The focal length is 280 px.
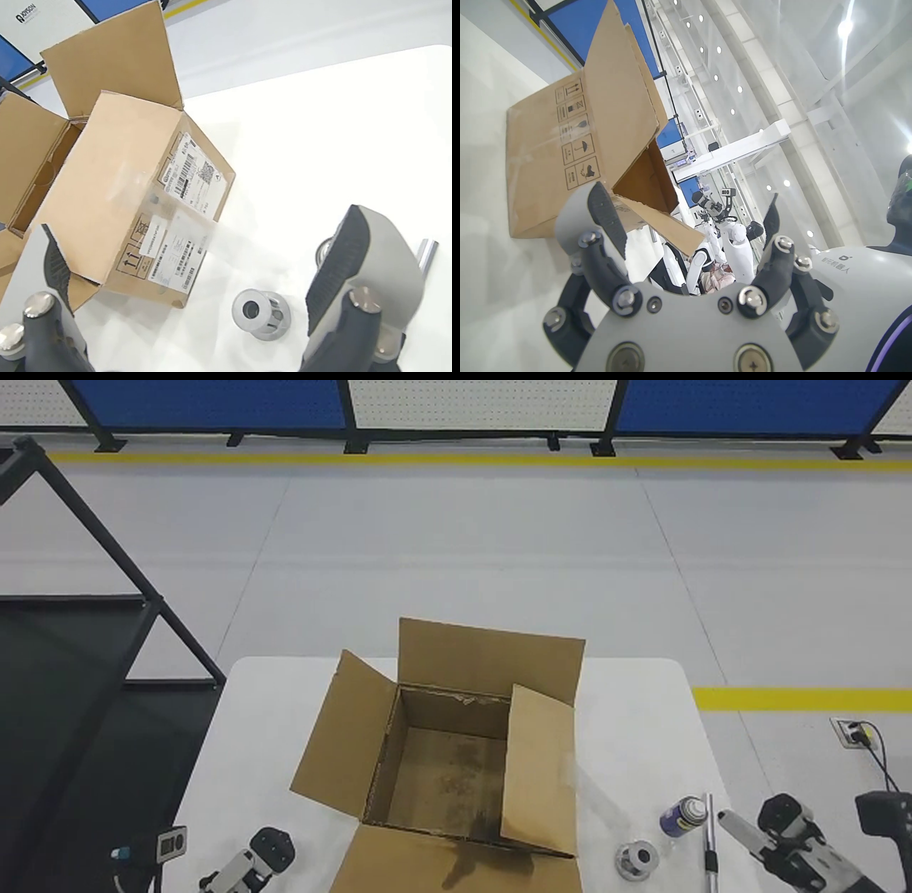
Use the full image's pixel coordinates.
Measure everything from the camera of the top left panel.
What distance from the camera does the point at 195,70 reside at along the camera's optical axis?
1.90m

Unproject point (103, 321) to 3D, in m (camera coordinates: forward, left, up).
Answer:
(0.474, 0.217, -0.241)

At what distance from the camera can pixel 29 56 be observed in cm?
324.1

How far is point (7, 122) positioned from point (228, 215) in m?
0.45

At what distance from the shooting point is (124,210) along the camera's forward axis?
1.060ft

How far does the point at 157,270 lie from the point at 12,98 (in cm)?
43.4

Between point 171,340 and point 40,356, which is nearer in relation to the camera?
point 40,356

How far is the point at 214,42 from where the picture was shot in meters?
1.94

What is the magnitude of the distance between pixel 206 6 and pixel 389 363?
8.592 ft

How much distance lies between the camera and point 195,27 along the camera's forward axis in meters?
2.17

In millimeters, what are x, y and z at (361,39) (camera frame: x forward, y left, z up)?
(1363, -632, 681)

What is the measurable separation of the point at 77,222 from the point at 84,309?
0.899 feet

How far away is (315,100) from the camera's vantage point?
478mm

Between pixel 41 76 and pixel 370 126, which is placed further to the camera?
pixel 41 76

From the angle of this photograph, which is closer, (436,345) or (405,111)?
(436,345)

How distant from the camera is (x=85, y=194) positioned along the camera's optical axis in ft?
1.11

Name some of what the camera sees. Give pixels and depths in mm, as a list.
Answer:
- box [133, 191]: 328 mm
- pulley [261, 313]: 302 mm

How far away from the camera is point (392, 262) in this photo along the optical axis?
83 mm
